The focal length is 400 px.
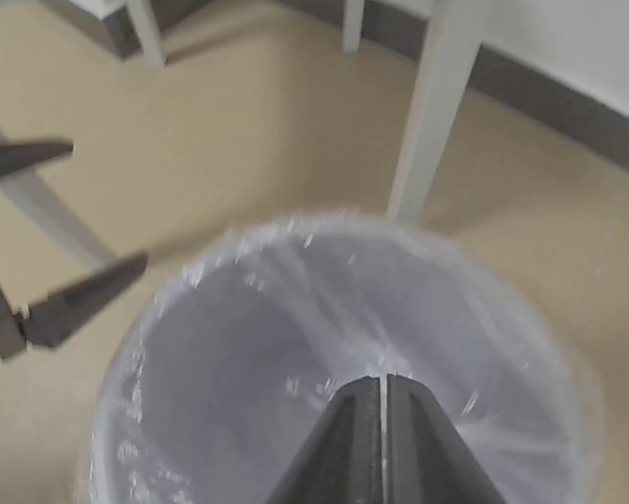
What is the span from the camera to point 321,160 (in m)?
0.518

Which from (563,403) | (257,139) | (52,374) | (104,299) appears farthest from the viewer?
(257,139)

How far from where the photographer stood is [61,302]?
0.192 m

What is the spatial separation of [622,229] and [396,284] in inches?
17.23

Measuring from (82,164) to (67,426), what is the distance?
0.342 meters

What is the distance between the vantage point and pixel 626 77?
0.378m

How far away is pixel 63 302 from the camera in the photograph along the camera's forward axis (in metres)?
0.192

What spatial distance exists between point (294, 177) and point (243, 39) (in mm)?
311

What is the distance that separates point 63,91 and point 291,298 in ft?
2.063

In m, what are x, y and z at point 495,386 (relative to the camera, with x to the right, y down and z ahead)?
(0.093, 0.074, 0.198)

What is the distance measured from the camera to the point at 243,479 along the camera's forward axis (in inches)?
9.00

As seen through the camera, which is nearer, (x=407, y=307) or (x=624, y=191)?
(x=407, y=307)

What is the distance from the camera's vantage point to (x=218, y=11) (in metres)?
0.668

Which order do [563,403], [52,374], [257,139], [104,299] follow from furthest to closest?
[257,139], [52,374], [104,299], [563,403]

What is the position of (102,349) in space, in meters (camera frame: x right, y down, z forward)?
(-0.232, 0.111, 0.424)

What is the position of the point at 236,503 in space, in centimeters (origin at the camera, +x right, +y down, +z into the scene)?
(-4.7, 14.5, 21.8)

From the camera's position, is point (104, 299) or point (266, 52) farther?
point (266, 52)

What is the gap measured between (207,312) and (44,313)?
0.274 ft

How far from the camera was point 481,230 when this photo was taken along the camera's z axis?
463 millimetres

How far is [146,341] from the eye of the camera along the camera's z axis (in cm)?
19.8

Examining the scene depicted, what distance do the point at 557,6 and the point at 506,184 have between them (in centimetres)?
24.1

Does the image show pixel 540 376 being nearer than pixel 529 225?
Yes

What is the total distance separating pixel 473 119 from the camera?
21.04 inches
